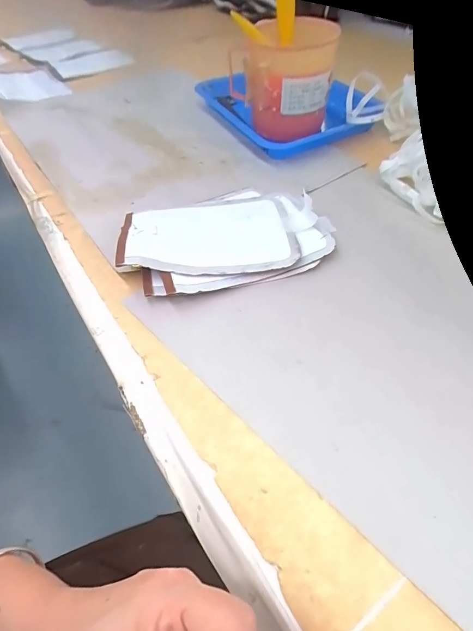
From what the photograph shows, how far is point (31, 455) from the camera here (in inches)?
63.72

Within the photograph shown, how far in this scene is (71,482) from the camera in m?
1.680

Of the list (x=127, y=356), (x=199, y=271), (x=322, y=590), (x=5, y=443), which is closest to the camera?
(x=322, y=590)

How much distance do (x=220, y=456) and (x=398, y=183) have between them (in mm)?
355

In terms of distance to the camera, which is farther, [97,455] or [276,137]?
[97,455]

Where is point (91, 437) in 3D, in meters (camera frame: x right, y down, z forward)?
(-0.697, 0.584, 1.740)

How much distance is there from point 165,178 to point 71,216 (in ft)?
0.468

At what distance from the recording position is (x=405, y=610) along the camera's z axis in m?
0.207

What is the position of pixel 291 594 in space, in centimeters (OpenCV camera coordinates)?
(3.2, 16.4, 21.4)

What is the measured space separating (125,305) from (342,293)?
0.212 m

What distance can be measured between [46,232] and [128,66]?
65.1 cm

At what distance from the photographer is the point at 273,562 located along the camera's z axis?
0.729 feet

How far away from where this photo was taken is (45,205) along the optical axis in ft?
1.536

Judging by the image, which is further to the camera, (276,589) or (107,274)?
(107,274)

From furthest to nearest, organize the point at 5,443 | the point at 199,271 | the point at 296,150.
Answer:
the point at 5,443, the point at 296,150, the point at 199,271

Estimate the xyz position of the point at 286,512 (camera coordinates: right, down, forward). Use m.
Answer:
(0.033, 0.130, 0.239)

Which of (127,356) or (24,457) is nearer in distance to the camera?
(127,356)

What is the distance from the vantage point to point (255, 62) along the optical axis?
0.474 metres

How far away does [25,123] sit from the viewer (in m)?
0.668

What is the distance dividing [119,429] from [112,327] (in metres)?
1.601

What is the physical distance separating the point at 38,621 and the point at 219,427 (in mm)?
145

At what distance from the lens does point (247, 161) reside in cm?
54.7

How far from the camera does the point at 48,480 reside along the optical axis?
1.647 meters
